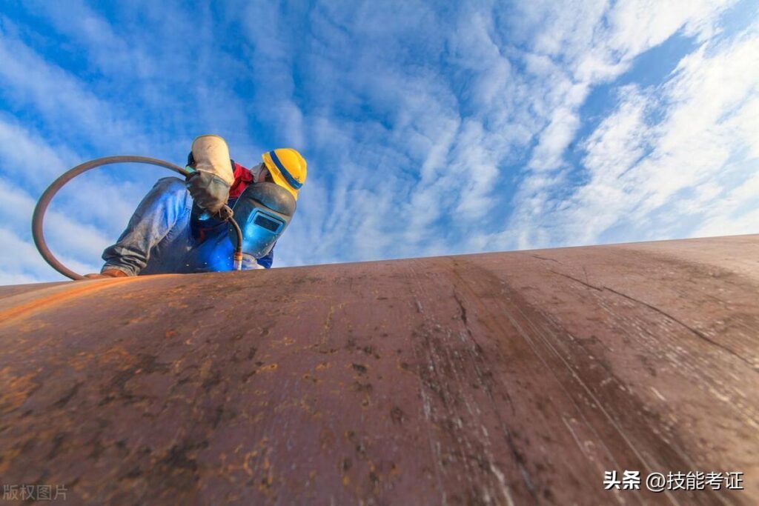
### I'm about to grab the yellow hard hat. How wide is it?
0.2m

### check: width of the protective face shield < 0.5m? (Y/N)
Y

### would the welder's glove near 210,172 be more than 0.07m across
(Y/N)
Y

